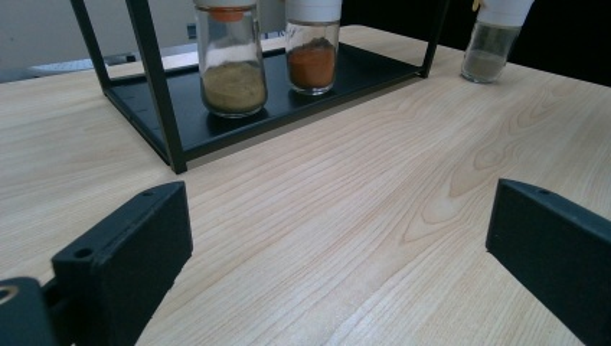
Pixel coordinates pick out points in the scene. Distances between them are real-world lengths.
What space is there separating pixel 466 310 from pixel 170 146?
0.226 metres

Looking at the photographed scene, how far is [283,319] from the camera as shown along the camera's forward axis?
0.161 m

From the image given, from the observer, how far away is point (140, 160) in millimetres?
267

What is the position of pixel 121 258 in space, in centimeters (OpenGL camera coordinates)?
(-3.6, -1.7, -6.1)

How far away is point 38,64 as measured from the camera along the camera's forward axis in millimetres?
1225

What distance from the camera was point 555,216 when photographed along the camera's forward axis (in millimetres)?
74

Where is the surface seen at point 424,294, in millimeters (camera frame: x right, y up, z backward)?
(68, -69, -177)

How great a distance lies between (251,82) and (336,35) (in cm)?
12.7

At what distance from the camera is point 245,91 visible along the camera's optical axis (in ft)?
0.977

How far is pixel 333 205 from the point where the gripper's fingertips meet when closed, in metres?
0.123

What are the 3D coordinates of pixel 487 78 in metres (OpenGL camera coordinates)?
(0.271, 0.141, -0.462)

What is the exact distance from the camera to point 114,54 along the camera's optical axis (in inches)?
54.57

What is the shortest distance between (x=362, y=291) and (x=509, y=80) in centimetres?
48.9

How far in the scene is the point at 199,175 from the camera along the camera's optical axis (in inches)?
10.06

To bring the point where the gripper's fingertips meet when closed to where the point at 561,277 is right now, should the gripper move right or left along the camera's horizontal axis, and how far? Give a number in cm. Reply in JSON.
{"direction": "right", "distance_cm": 5.1}

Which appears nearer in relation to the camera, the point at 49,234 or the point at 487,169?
the point at 49,234

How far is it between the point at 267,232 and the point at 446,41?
0.848m

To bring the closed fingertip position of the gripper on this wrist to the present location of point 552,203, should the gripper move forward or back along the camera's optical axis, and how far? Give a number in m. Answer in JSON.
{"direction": "back", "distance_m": 0.036}

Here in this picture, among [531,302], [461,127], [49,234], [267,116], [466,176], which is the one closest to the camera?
[531,302]

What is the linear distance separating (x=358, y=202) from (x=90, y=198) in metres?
0.198

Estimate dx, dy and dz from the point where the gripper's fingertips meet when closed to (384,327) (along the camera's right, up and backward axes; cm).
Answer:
(3.1, -7.2, -4.7)

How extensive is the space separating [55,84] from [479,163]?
49.6 cm

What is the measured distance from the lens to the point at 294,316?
163 millimetres

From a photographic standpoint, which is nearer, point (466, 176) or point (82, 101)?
point (466, 176)

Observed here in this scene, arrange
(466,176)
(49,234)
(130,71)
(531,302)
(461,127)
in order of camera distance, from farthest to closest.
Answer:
(130,71) → (461,127) → (466,176) → (49,234) → (531,302)

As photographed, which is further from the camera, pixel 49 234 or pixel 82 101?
pixel 82 101

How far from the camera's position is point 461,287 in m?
0.182
